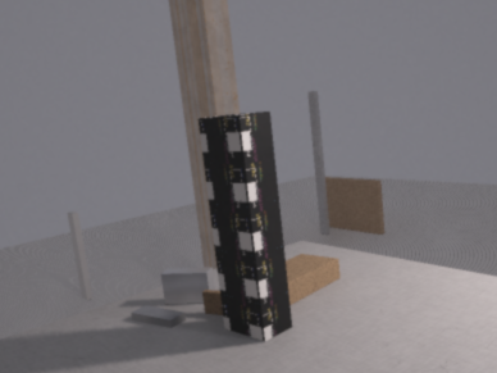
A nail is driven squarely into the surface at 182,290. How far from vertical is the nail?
90°
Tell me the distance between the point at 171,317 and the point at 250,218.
193mm
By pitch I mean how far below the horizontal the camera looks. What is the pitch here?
9°
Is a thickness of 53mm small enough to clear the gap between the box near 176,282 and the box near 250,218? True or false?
true
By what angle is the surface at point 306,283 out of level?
89°
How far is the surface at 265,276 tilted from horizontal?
90°
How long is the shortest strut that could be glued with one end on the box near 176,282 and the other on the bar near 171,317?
33mm
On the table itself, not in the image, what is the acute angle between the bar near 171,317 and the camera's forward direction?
52°
